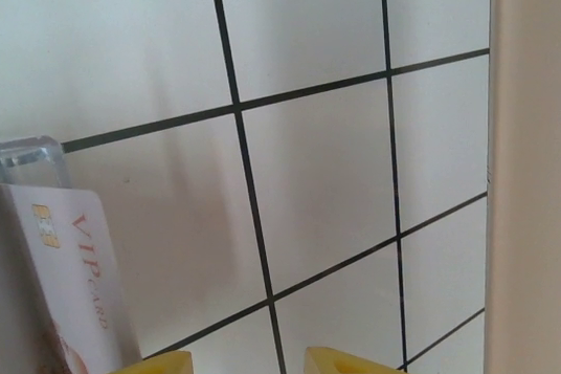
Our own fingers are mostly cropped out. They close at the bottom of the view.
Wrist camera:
- Straight-line distance, gripper fingertips to the pale credit card seen at (62, 287)?
- The pale credit card seen at (62, 287) lies roughly 53 mm from the fingertips.
